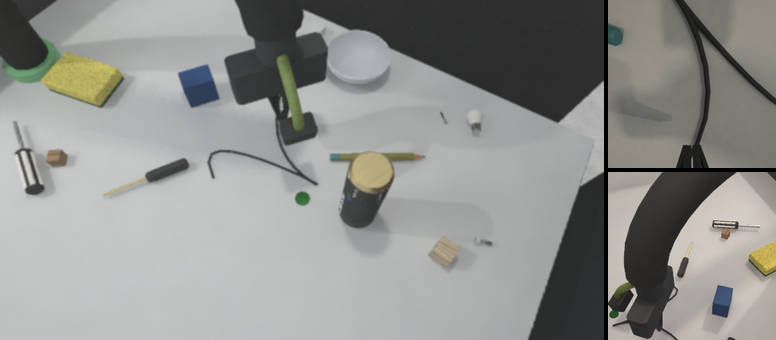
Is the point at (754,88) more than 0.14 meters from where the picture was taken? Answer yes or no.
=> no
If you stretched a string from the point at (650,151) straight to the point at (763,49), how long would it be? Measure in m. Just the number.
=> 0.140
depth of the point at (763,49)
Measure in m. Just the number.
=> 0.089
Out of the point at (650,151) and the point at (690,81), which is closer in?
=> point at (690,81)
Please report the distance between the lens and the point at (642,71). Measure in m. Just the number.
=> 0.093
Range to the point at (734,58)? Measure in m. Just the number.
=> 0.091
